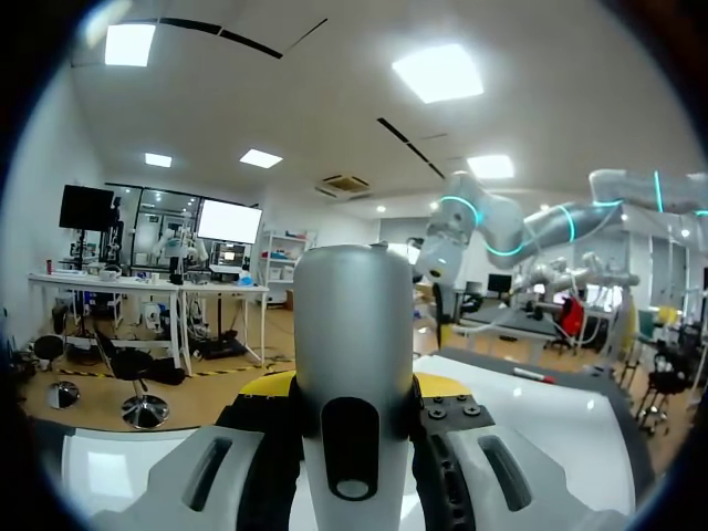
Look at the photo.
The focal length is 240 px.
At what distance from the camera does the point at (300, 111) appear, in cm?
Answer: 205.6 centimeters.
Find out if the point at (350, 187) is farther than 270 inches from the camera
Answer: No.
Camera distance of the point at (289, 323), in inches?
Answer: 138.4 inches.
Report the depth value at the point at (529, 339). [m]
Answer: 1.154 meters.
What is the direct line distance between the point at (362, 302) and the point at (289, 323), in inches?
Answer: 145.3 inches.
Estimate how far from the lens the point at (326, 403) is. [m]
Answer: 0.075 meters.
